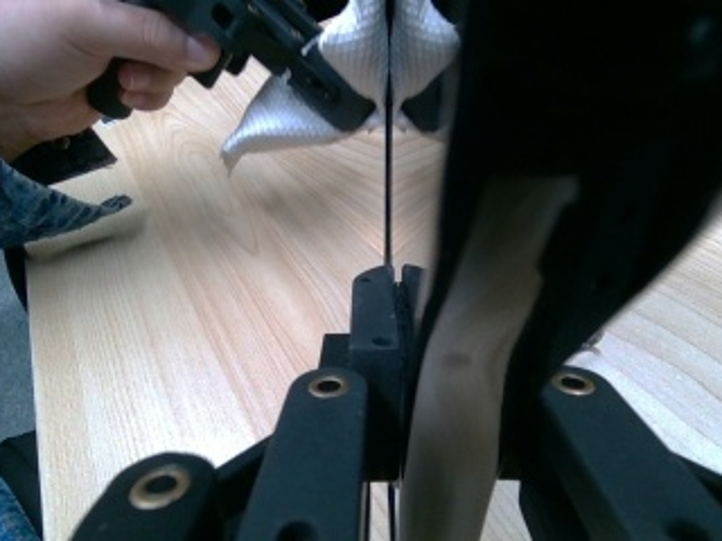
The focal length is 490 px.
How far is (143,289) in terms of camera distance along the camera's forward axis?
276 millimetres

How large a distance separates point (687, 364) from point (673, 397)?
16mm

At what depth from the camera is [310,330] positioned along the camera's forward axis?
230mm

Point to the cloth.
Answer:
(371, 43)

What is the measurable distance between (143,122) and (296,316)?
0.303 m

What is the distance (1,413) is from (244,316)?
1205mm

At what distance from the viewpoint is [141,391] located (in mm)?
225

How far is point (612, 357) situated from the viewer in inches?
7.39

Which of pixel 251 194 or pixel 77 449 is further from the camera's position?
pixel 251 194

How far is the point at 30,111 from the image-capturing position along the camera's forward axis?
238mm

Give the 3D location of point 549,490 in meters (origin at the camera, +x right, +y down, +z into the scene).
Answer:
(0.026, 0.031, 0.067)

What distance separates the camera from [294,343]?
0.227 meters

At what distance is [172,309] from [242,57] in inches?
5.15

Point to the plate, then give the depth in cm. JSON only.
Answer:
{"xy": [578, 170], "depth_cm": 4.2}

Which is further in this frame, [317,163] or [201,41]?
[317,163]

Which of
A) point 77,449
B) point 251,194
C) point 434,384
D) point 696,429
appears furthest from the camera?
point 251,194

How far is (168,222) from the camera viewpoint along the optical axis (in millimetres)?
321

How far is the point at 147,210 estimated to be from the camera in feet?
1.097

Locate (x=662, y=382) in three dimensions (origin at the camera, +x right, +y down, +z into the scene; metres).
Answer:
(0.112, 0.041, 0.176)
